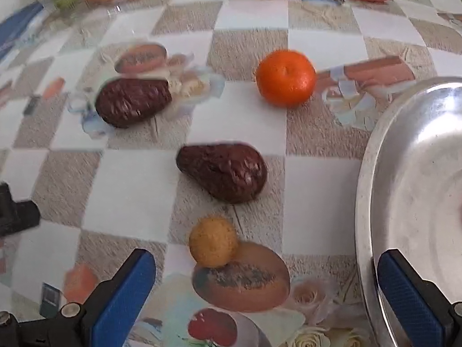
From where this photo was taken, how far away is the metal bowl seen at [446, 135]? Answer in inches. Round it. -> I'd estimate 7 in.
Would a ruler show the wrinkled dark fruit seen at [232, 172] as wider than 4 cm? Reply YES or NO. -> NO
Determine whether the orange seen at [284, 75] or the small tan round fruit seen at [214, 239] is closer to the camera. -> It's the small tan round fruit.
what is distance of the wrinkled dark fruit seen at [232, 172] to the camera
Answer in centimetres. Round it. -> 14 cm.
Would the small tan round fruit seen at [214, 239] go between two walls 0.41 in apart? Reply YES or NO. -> NO
